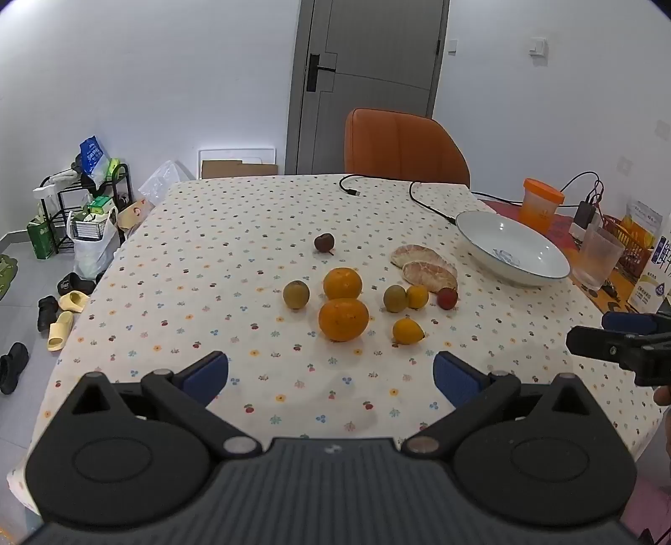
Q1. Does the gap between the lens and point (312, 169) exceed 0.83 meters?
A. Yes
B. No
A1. A

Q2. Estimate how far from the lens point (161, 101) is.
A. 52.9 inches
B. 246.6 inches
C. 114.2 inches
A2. A

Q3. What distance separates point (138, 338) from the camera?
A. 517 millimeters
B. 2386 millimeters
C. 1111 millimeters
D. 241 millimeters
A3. D

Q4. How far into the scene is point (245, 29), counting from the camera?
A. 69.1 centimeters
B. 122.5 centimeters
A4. B

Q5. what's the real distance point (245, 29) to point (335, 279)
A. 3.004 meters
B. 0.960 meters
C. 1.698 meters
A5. C

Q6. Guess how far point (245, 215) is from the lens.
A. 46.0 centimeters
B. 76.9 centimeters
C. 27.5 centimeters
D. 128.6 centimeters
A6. A

